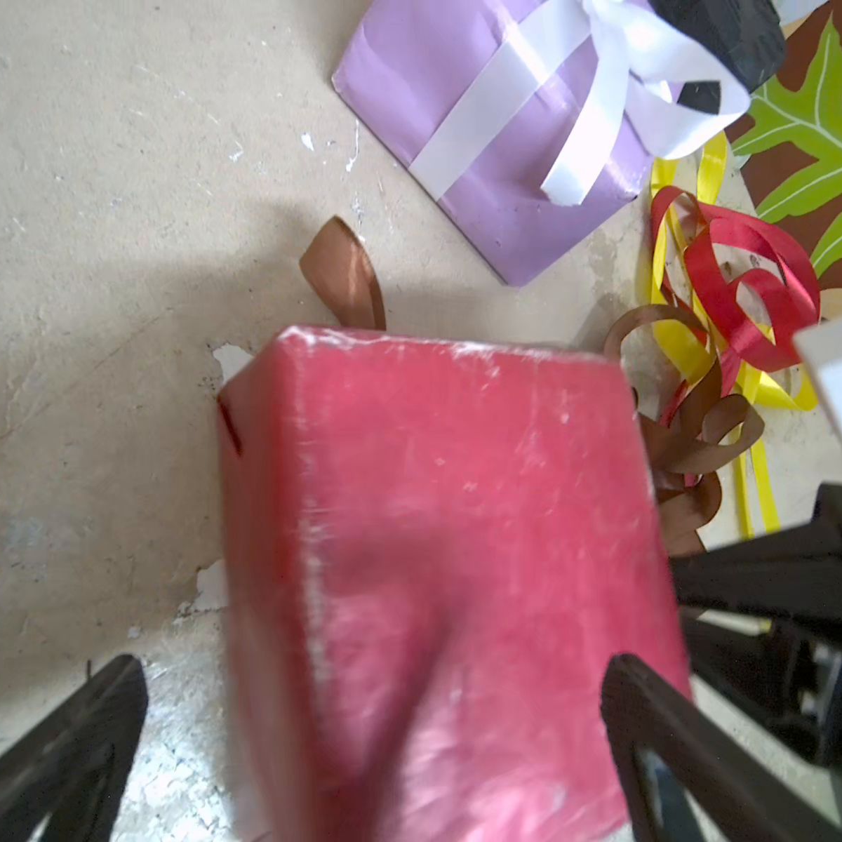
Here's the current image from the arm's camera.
In the direction the gripper is pointing, how far off is the white ribbon at pixel (648, 54)?
17.9cm.
how far left right up down to get on the lilac box at pixel (419, 50)
The offset is 1.6cm right and 12.7cm up.
In the wrist camera image, does the gripper need to move up or down to point straight at the white ribbon at pixel (648, 54)?
Shift up, then it points at the white ribbon at pixel (648, 54).
What's the horizontal offset of the white ribbon at pixel (648, 54) from the tool tip in this view?
Should be 11.3cm right.
Is the gripper going to be short of the lilac box at pixel (419, 50) even after moving 10cm in the direction it points?
Yes.
